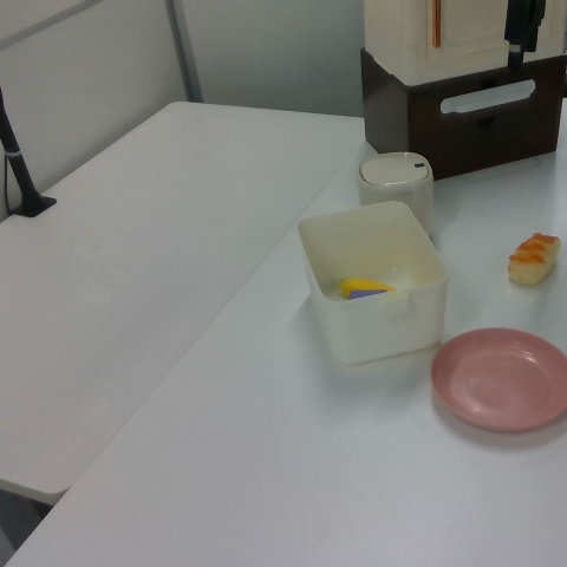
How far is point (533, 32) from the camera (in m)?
1.123
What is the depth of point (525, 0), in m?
1.002
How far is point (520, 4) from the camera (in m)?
1.003
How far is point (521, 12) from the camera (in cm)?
100.6
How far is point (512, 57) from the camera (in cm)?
105.7
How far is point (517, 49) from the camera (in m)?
1.047
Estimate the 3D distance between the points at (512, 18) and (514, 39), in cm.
2.9
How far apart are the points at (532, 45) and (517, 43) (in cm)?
10.8
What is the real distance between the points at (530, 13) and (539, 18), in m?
0.068
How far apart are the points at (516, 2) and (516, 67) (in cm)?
9.7
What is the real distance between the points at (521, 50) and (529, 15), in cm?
4.8
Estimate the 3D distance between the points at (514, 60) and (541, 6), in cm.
9.5
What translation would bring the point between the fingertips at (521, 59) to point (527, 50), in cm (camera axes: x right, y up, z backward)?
1.7, 2.5, -3.3
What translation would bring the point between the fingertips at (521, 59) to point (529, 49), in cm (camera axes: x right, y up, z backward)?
2.0, 2.6, -3.0
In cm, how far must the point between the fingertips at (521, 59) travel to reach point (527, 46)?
4.5
